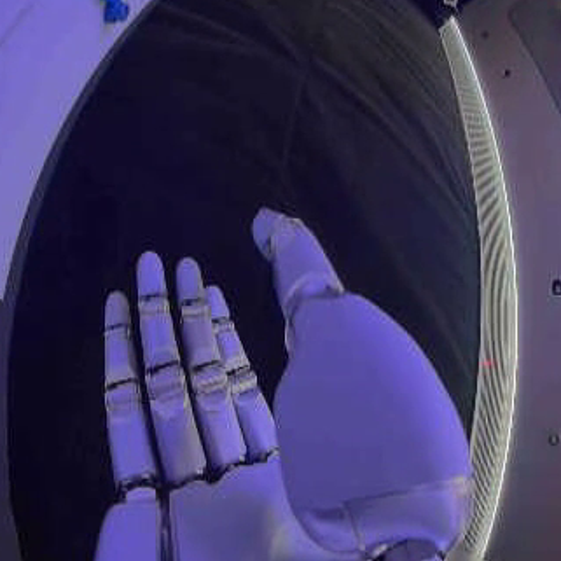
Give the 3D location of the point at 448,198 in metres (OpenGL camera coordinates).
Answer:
(0.837, 0.362, -0.991)

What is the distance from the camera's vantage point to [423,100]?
3.383 ft

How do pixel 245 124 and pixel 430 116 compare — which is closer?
pixel 245 124

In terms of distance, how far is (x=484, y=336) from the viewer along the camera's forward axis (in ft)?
3.37

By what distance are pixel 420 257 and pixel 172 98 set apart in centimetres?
95.4

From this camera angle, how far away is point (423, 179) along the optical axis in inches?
35.98

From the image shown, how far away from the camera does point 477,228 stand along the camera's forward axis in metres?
1.13

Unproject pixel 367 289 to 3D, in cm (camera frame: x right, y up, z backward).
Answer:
(27.6, -1.8, -71.3)

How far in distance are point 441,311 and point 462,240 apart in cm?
41.0

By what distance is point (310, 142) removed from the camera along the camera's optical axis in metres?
0.69

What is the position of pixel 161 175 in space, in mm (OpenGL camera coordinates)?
(-287, 211, -519)

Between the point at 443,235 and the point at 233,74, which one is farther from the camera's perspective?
the point at 443,235

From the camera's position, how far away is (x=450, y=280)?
3.026ft

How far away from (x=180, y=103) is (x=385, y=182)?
70.4cm

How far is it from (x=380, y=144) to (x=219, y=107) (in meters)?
0.59

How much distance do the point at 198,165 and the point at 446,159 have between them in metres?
1.23

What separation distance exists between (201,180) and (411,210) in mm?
771

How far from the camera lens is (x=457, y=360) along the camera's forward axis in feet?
2.97

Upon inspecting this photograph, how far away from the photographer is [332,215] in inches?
27.23

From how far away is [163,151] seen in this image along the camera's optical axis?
528 mm

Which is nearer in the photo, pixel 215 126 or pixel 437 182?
pixel 215 126
